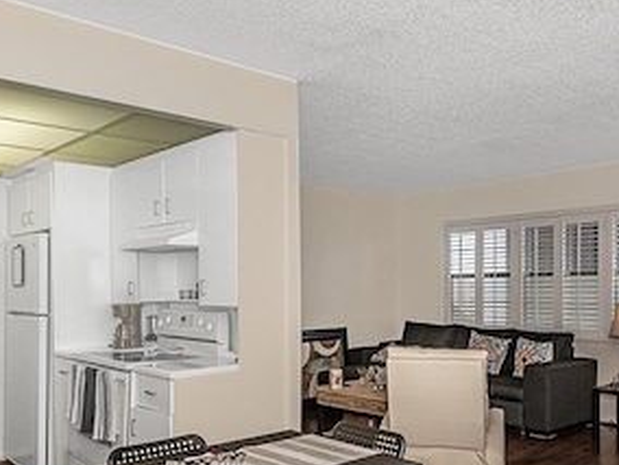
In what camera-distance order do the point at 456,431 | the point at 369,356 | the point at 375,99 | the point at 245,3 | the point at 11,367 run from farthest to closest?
the point at 369,356 > the point at 11,367 > the point at 375,99 > the point at 456,431 > the point at 245,3

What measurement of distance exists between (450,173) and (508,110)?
242 cm

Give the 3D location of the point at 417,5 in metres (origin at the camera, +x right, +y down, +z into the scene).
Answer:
(0.47, -0.98, 2.94)

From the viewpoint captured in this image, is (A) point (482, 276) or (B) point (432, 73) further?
(A) point (482, 276)

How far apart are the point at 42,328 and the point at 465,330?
14.2 ft

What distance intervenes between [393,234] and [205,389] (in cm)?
530

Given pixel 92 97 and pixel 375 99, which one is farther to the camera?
pixel 375 99

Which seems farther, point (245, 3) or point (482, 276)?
point (482, 276)

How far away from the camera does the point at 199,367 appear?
3.70 m

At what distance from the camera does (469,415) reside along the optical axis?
346cm

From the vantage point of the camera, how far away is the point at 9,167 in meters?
5.16

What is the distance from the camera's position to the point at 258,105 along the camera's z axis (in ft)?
12.4

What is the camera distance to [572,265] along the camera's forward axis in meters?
6.77

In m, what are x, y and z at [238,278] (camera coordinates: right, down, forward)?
(-0.40, 0.26, 3.65)

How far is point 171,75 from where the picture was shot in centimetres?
340

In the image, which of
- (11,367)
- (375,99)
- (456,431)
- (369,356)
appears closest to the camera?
(456,431)

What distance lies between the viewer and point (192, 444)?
101 inches

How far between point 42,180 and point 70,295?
913 mm

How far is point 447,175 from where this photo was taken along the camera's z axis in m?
7.16

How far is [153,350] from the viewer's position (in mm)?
4803

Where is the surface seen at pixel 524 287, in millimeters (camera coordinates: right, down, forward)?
(2386, 619, 7183)

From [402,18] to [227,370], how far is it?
6.68 ft

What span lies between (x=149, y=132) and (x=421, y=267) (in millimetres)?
4874
